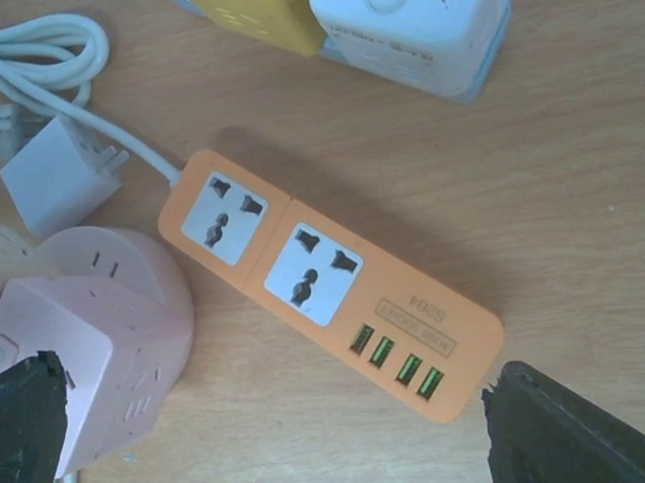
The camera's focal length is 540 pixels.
Compared with the spot now at the image centre, does the orange power strip at pixel [427, 343] slip out of the picture earlier or later when the camera turns left? Answer: earlier
Which border of the image, right or left, is nearer to the orange power strip at pixel [427, 343]? Answer: right
